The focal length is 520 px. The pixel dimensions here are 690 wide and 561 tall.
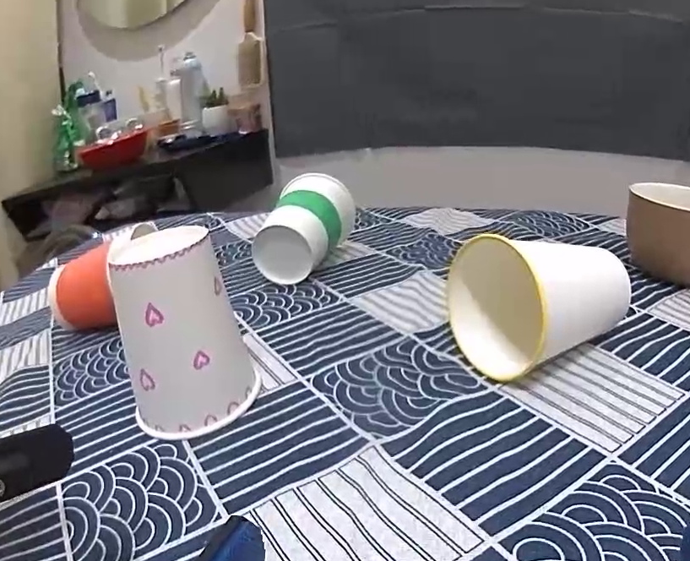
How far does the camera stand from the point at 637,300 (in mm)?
331

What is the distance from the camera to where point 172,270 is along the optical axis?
22.8 cm

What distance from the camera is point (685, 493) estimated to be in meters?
0.162

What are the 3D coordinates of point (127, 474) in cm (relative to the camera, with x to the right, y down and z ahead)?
(-11.0, 8.6, 22.5)

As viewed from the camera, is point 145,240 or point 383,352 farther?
point 383,352

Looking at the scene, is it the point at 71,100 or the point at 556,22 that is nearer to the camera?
the point at 556,22

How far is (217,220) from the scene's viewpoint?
2.085ft

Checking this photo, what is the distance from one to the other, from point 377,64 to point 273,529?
40.83 inches

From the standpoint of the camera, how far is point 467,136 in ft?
3.422

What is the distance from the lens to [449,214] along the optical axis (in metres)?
0.567

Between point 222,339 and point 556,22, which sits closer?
point 222,339

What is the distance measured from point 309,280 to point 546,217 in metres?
0.271

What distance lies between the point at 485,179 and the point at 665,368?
0.866 metres

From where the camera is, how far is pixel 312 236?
40.4cm

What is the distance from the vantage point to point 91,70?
1260 millimetres

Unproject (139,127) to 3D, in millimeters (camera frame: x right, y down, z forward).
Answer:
(-521, -388, 1190)

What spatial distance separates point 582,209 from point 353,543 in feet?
3.300

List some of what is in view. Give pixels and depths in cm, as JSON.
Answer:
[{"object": "yellow-rimmed white cup", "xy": [535, 307], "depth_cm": 24.6}]
